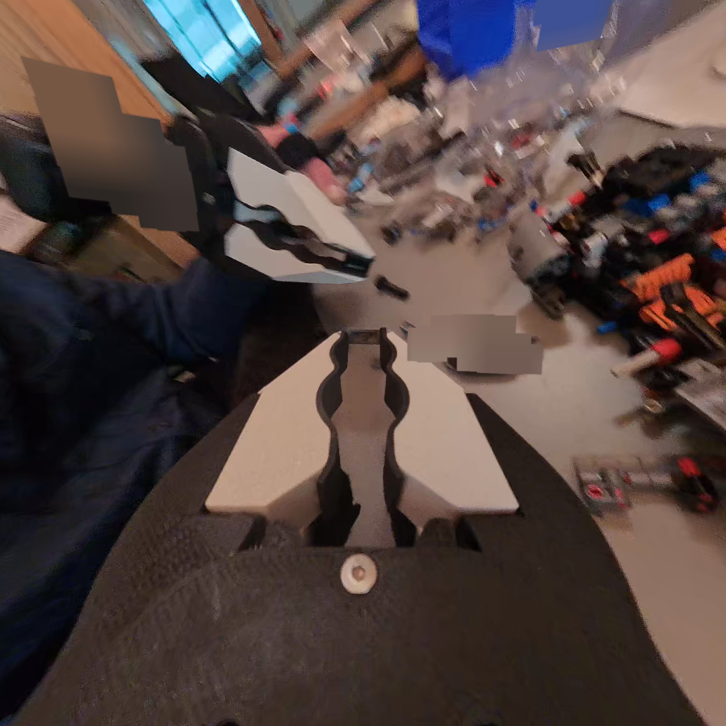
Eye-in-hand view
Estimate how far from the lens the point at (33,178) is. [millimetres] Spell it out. one hundred forty millimetres
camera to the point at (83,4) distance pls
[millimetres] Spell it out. three thousand fifty-nine millimetres
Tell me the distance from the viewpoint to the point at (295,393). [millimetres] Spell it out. ninety-three millimetres
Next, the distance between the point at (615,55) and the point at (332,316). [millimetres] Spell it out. four hundred one millimetres
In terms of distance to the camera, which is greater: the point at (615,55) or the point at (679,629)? the point at (615,55)
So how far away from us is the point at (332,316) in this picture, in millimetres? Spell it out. three hundred twenty millimetres
